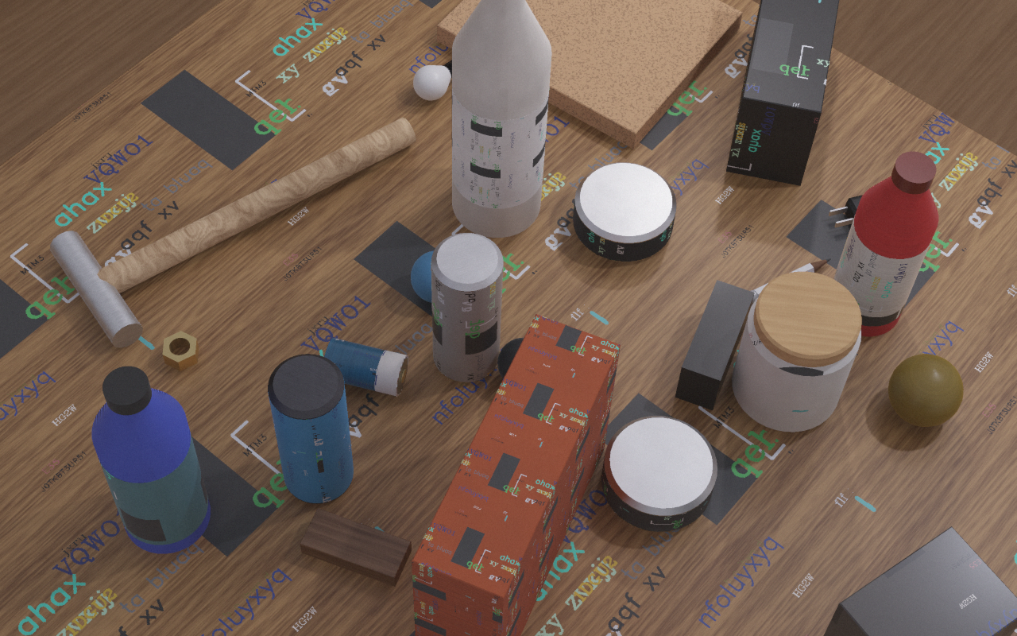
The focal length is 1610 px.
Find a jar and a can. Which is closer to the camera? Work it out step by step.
Jar: pixel (797, 351), depth ≈ 117.4 cm
Can: pixel (624, 211), depth ≈ 133.3 cm
Comparison: 117.4 < 133.3
Closer to the camera: jar
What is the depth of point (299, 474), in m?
1.174
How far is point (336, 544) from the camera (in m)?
1.178
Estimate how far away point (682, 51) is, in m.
1.453
